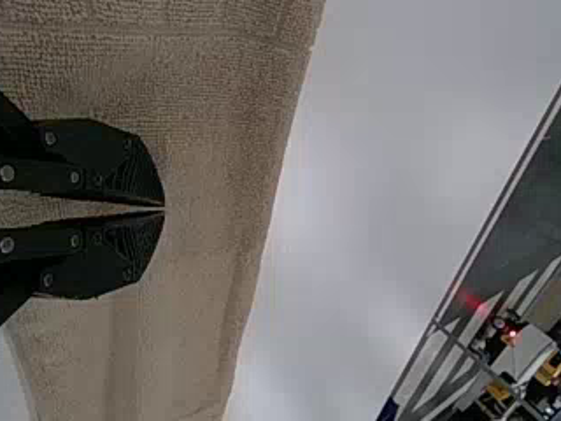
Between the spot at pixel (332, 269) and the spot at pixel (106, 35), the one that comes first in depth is the spot at pixel (106, 35).
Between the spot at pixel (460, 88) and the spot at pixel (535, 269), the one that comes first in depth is the spot at pixel (460, 88).
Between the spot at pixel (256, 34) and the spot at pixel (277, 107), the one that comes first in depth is the spot at pixel (256, 34).
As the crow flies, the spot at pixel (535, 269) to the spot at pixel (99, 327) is 5.62 metres.
